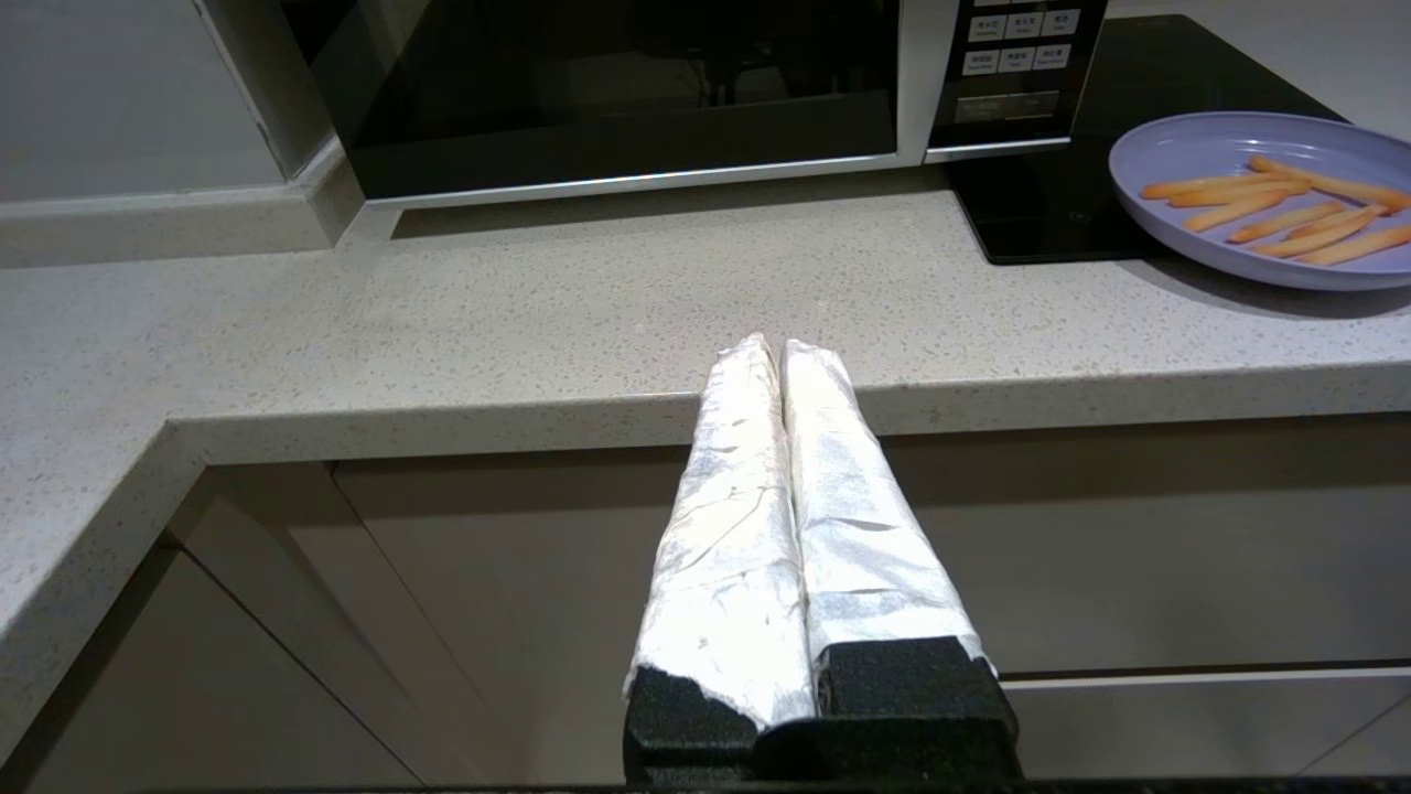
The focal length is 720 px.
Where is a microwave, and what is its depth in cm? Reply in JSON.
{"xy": [507, 100], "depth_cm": 45.7}
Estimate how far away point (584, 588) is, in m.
0.501
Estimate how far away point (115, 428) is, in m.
0.391
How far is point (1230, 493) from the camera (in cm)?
42.3
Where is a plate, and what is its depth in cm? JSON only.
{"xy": [1203, 145], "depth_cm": 48.0}
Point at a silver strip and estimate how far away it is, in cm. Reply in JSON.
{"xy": [1011, 147], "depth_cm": 46.7}
